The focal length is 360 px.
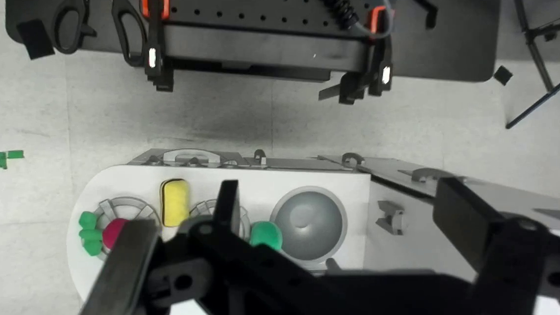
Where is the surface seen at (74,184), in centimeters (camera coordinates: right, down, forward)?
(-61.9, 8.2, 108.1)

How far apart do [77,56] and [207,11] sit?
817mm

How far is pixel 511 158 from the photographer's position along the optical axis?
129.0 centimetres

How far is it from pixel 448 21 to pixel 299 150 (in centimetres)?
73.1

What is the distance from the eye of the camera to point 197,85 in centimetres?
110.8

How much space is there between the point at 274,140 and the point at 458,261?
75.8 cm

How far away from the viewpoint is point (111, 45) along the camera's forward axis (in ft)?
1.360

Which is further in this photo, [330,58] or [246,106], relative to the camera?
[246,106]

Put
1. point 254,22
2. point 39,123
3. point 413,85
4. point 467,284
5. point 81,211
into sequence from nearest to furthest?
1. point 467,284
2. point 254,22
3. point 81,211
4. point 39,123
5. point 413,85

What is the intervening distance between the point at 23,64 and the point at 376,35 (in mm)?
1047

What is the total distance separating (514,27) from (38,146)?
156.0 centimetres

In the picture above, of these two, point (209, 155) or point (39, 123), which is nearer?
point (209, 155)

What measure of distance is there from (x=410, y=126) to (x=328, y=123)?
0.926 feet

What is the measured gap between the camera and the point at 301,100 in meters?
1.154

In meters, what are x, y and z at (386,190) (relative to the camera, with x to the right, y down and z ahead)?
(0.195, 0.060, 0.663)

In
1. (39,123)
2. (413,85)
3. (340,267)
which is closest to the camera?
(340,267)

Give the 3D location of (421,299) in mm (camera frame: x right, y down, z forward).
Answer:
(34, 34, 87)

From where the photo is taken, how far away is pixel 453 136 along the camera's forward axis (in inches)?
48.98

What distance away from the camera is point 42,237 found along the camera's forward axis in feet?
3.548

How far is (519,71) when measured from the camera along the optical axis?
1.257 m

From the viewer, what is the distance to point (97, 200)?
663 millimetres

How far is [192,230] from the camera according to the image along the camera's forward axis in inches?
4.42
